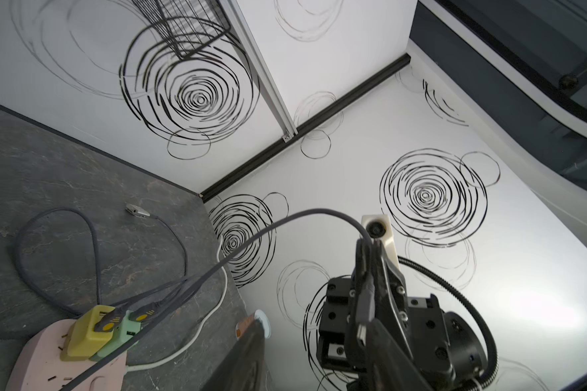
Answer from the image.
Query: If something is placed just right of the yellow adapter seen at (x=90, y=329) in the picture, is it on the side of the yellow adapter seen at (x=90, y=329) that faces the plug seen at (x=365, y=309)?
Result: yes
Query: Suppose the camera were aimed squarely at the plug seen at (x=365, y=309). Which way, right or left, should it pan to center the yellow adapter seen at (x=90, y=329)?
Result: left
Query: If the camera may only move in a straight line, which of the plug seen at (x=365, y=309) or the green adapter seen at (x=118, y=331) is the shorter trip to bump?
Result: the plug
